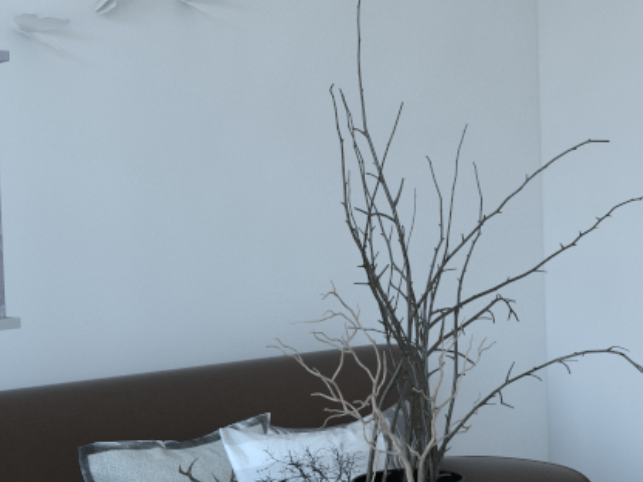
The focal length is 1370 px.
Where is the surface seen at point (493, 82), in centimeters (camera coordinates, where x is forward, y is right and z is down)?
(417, 53, -48)

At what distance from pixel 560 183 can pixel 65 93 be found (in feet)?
5.57

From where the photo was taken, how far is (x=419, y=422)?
2.08m

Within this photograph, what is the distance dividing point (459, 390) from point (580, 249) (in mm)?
588

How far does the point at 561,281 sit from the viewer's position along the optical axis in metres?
4.26

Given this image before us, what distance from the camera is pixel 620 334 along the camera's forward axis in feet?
13.4

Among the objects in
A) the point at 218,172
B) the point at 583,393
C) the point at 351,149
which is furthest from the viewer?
the point at 583,393

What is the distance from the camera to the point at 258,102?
357 centimetres

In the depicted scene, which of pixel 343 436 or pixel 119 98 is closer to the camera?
pixel 343 436

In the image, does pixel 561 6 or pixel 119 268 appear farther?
pixel 561 6

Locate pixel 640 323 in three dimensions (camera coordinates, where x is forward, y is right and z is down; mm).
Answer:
(4034, 953, 247)

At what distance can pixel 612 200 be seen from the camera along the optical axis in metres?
4.10

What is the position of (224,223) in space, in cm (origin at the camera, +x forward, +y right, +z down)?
(350, -24, -4)

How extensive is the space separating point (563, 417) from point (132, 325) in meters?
1.59

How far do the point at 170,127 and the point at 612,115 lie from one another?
4.68 ft

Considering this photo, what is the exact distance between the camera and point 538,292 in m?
4.30

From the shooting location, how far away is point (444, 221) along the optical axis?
4018mm

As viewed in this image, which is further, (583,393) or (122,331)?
(583,393)

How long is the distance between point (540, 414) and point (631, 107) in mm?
1013

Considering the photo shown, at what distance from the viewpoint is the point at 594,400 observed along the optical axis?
4.18 metres

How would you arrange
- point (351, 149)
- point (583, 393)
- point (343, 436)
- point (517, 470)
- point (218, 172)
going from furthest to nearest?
point (583, 393), point (351, 149), point (218, 172), point (517, 470), point (343, 436)

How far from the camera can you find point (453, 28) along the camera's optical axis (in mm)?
4050

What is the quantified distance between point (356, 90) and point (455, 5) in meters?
0.49
